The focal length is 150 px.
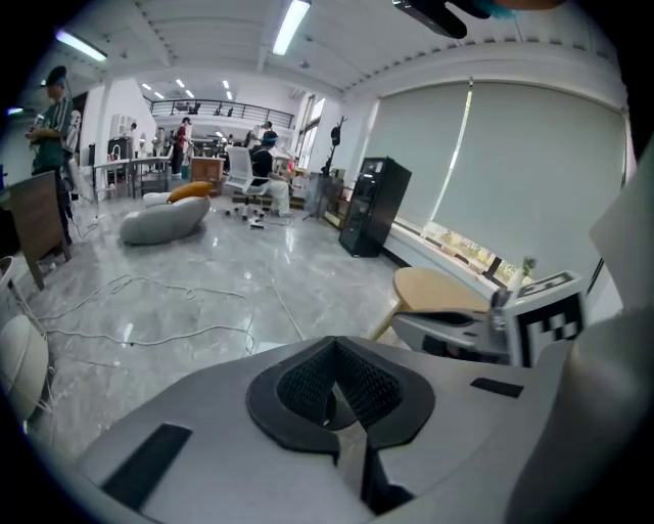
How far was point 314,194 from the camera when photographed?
2.665 m

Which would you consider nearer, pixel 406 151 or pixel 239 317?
pixel 239 317

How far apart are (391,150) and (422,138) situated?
532 millimetres

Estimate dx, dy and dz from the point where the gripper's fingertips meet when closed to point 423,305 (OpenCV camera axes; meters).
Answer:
(0.237, 0.066, 0.264)

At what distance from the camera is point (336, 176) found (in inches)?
110.76

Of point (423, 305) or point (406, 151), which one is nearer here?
point (423, 305)

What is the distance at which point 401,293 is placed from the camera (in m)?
0.408

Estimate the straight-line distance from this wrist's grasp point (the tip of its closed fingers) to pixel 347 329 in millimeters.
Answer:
779

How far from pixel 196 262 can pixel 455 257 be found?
2.330m

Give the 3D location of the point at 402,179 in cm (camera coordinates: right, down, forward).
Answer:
(70.4, -82.5, 138.5)

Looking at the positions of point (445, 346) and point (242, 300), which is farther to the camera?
point (242, 300)

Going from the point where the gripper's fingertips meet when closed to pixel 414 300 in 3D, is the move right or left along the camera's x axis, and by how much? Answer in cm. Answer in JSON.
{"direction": "right", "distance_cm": 21.7}

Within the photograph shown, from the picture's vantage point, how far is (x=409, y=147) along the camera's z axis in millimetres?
1736

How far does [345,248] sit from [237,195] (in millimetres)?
2335

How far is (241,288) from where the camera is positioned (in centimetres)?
84.7

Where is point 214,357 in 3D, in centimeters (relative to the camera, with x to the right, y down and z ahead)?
(-47.2, 38.5, 46.9)

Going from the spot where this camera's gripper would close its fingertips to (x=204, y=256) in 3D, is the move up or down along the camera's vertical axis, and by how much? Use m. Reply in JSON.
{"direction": "up", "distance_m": 0.090}

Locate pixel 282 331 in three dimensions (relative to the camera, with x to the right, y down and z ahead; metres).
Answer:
(-0.242, 0.340, 0.695)

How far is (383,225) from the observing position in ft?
5.270

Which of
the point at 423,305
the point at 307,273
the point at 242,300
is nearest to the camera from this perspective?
the point at 423,305

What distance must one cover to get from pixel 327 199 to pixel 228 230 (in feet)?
5.922

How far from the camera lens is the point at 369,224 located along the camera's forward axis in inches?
59.87

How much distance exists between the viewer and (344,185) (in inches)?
106.60

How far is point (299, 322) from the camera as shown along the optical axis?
2.522ft

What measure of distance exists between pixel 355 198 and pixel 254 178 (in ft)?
4.002

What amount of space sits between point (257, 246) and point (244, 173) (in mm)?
1030

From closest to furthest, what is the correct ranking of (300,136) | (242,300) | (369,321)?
1. (242,300)
2. (369,321)
3. (300,136)
